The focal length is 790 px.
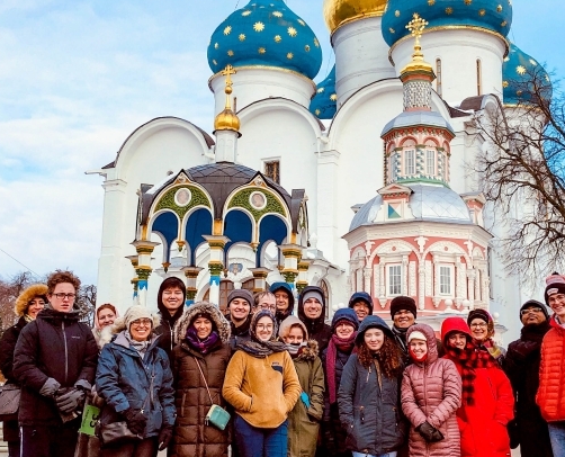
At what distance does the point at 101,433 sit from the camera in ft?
14.1

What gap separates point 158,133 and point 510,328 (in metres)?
12.6

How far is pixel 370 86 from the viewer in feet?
74.8

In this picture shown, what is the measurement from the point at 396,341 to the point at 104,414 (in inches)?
68.6

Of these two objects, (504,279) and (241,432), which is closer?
(241,432)

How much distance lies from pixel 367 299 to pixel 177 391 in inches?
64.2

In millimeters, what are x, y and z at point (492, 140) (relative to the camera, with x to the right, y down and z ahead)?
(5295, -2228, 19694)

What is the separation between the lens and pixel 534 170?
1699 cm

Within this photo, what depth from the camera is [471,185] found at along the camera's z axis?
20.9 metres

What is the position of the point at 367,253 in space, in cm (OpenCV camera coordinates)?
(194, 58, 1798)

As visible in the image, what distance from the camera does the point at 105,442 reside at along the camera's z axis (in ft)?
14.1

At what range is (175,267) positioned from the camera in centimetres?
2045

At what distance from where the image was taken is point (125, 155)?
25.8m

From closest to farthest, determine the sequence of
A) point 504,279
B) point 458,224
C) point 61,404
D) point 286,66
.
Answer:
point 61,404
point 458,224
point 504,279
point 286,66

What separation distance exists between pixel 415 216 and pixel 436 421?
43.9 feet

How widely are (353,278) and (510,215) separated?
6847 millimetres

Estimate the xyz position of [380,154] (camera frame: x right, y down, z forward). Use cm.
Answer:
(281, -210, 2237)

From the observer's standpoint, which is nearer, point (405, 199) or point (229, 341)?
point (229, 341)

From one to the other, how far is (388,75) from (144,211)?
17.2 metres

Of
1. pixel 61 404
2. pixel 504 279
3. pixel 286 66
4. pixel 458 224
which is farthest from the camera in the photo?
pixel 286 66

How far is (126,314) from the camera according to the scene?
450 centimetres

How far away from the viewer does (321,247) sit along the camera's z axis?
864 inches

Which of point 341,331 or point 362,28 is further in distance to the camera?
point 362,28
